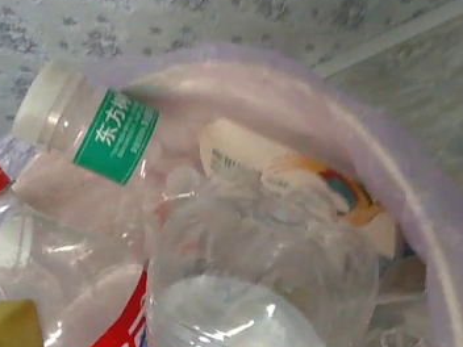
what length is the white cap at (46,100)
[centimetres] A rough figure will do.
I'd put the white cap at (46,100) at 4 cm.
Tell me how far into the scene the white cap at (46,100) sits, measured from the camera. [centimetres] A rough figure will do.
Around 23 cm.
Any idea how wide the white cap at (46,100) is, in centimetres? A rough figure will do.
I'd say 2 cm.
